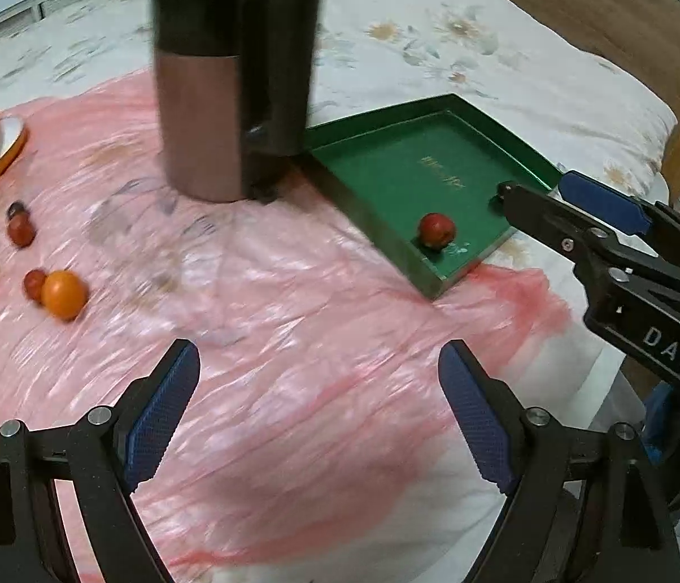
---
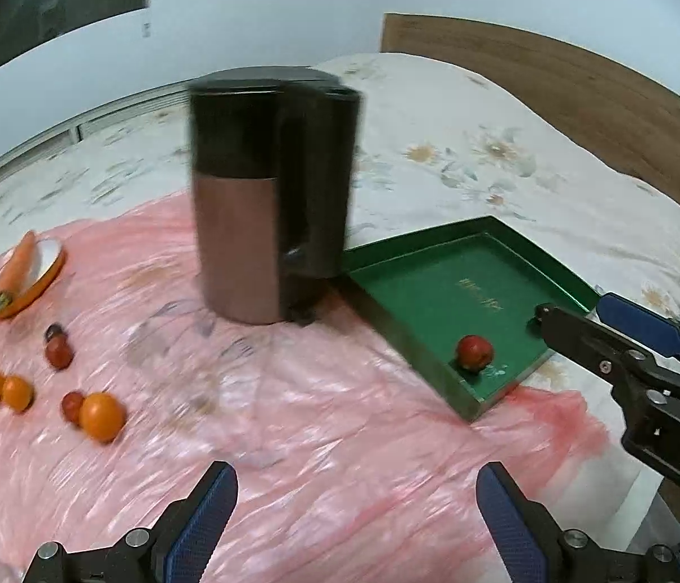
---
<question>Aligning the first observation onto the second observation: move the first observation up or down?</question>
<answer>down</answer>
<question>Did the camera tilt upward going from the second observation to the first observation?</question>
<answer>no</answer>
